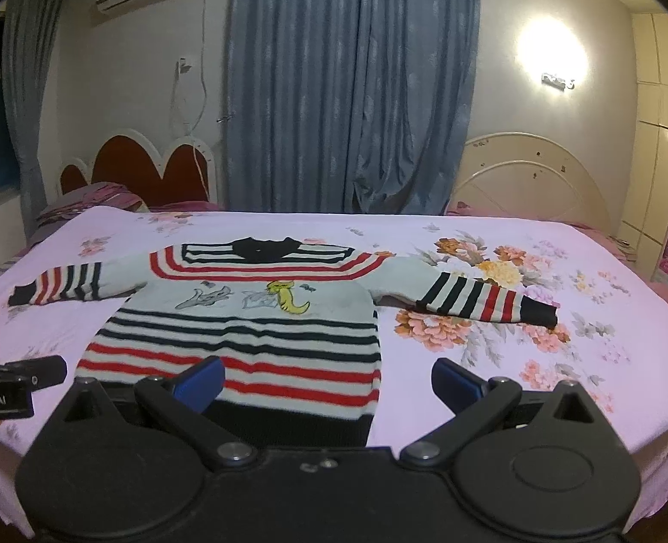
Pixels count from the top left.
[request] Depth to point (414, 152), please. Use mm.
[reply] Its depth is about 1700 mm.
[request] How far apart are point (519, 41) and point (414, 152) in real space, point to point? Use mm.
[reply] About 1272 mm.
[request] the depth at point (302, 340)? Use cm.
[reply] About 44.6 cm.
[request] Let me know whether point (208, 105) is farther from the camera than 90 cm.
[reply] Yes.
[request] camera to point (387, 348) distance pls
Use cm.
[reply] 44.0 cm, roughly.
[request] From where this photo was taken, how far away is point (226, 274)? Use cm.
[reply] Around 61.0 cm.
